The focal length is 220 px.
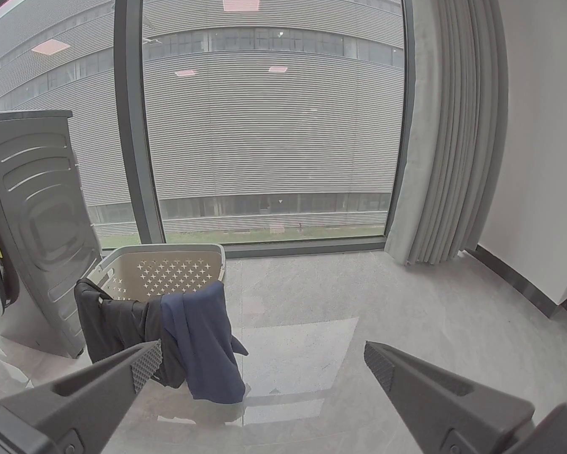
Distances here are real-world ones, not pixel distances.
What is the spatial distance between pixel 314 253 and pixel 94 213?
134.5 cm

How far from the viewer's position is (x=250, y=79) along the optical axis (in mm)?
953

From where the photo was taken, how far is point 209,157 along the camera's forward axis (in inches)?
42.06

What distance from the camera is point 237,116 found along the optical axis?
1.01 m

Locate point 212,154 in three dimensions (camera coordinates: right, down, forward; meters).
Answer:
(-0.359, -0.380, 1.064)

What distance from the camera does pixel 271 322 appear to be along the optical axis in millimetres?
805

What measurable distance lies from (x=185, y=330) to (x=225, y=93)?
104.1 cm

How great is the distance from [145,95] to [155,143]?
253mm

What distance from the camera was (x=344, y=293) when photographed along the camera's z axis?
3.225 ft

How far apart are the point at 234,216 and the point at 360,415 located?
107.1 cm

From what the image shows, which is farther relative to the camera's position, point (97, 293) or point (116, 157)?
point (116, 157)

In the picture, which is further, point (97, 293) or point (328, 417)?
point (328, 417)

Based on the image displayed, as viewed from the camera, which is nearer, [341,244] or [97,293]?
[97,293]

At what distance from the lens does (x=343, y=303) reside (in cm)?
92.1

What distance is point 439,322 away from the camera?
79.7 centimetres

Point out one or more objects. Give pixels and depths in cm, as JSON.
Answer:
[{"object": "basket", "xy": [160, 269], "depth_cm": 64.8}]

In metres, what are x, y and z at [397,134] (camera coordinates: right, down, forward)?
(0.688, -0.551, 1.204)

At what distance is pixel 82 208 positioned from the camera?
63.1 cm
